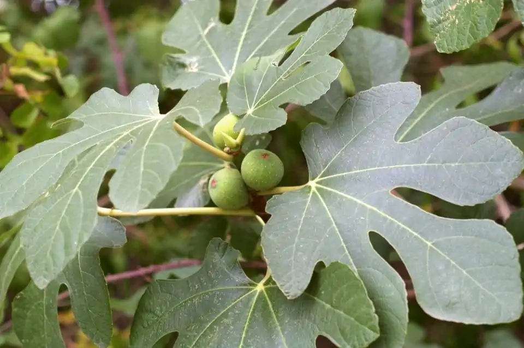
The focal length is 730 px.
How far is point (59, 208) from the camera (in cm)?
43.4
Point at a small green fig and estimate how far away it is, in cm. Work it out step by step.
Pixel: (262, 169)
Edge pixels: (242, 164), (283, 175)
Apparent size = sqrt((283 - 242)^2 + (175 - 164)^2) = 42 px
Real size: about 2.9 cm
Distance from the camera = focal length * real size / apparent size = 730 * 2.9 / 42 = 50.4 cm
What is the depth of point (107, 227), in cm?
51.5
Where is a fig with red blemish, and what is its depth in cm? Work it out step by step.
Pixel: (228, 189)
Edge pixels: (216, 172), (240, 207)
Apparent size = sqrt((240 - 216)^2 + (207 - 172)^2) = 42 px
Real size: about 2.9 cm
Distance from the camera = focal length * real size / apparent size = 730 * 2.9 / 42 = 50.4 cm
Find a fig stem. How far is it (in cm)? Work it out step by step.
Pixel: (176, 212)
Edge pixels: (97, 212), (254, 212)
Apparent size = 254 - 97 = 157 px
Real size: about 10.7 cm
Distance from the camera = focal length * real size / apparent size = 730 * 10.7 / 157 = 49.8 cm
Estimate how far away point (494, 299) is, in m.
0.407
